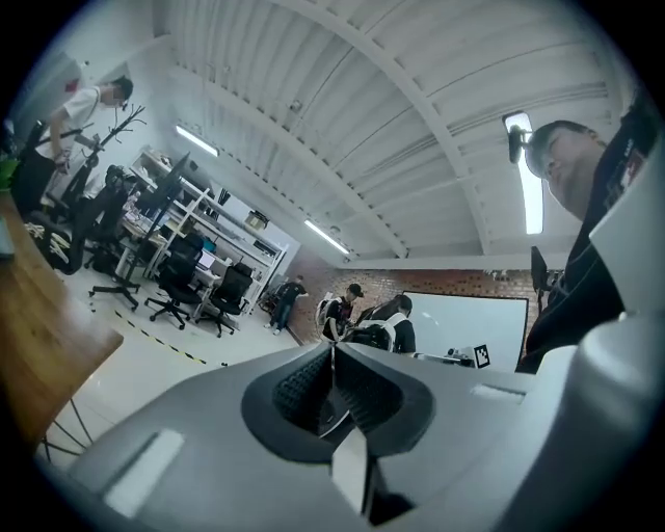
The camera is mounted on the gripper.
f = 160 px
### What's the distance from my viewpoint to the surface at (378, 158)?
Approximately 1.61 m

### Tell me by how much the surface at (235, 336) is farther from the camera than the surface at (377, 138).
Approximately 0.91 m

### Seen from the camera, which is farther off, the surface at (334, 277) or the surface at (289, 165)?
The surface at (334, 277)

### Where along the depth axis is the surface at (462, 320), counting from the camera?
Approximately 0.98 m

### In the actual world, the surface at (462, 320) is how far from the surface at (235, 336)?
Approximately 3.09 m

